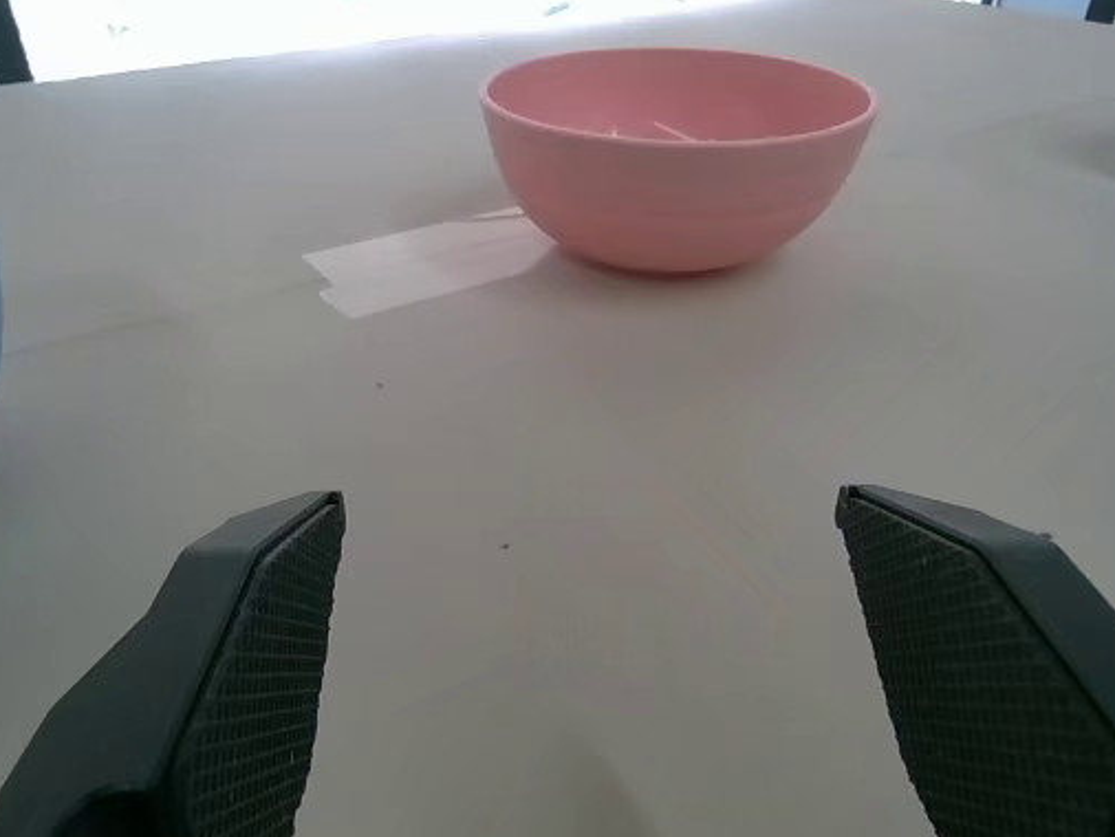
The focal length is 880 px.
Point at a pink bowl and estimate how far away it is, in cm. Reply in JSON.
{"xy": [657, 161], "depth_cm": 27.0}
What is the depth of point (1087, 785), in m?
0.062
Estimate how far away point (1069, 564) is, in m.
0.073
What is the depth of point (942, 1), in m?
0.810
